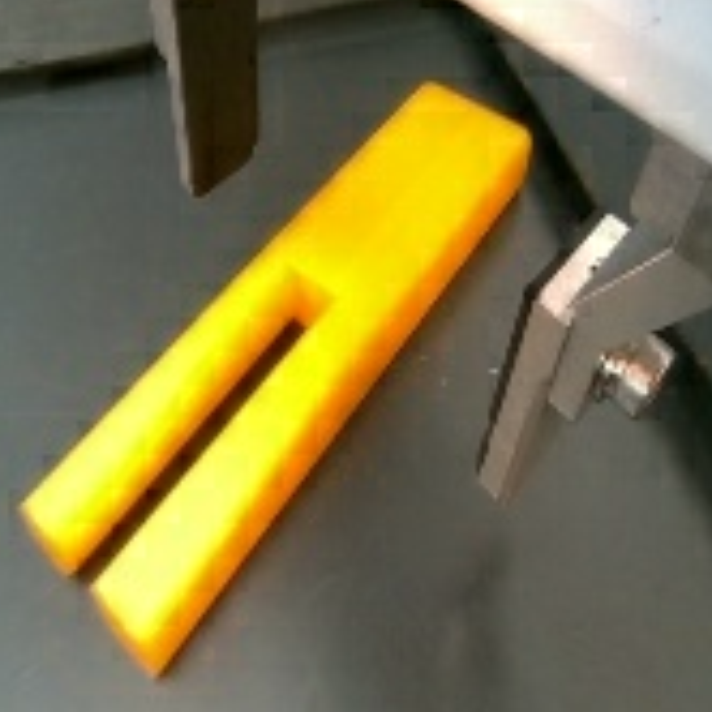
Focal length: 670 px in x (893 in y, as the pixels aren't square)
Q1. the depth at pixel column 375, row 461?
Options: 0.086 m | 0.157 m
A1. 0.157 m

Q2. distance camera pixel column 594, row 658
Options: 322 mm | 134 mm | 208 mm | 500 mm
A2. 134 mm

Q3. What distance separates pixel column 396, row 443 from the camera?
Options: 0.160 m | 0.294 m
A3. 0.160 m

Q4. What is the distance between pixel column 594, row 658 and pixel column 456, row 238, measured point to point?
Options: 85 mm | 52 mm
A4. 85 mm

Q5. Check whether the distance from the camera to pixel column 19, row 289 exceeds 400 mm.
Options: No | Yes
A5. No

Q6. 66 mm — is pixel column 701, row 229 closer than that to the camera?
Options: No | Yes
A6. No

